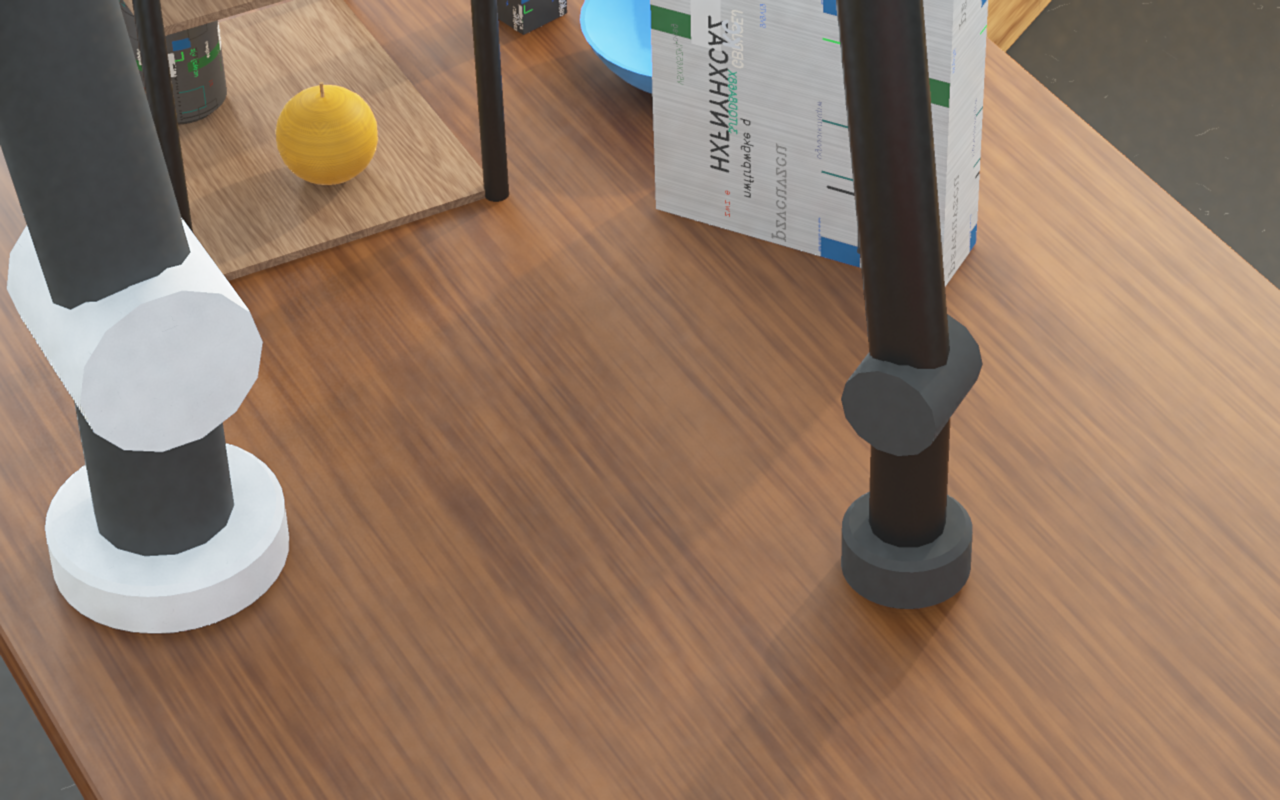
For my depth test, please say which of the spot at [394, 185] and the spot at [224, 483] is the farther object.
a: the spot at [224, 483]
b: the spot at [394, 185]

b

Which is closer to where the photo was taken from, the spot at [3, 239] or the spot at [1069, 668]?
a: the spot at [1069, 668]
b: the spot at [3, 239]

a

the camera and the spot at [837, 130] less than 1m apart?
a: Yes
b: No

b

